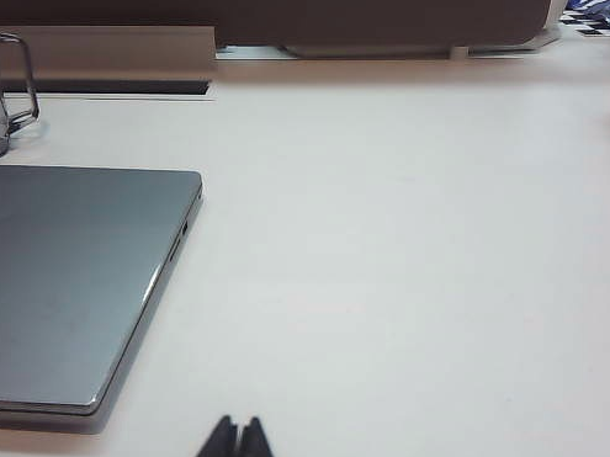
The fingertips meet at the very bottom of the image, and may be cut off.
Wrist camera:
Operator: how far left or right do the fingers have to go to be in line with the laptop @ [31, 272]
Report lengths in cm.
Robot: 15.2cm left.
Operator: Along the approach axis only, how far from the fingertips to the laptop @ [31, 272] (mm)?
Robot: 205mm.
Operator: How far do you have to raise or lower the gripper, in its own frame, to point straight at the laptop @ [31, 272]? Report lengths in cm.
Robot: 11.9cm down.
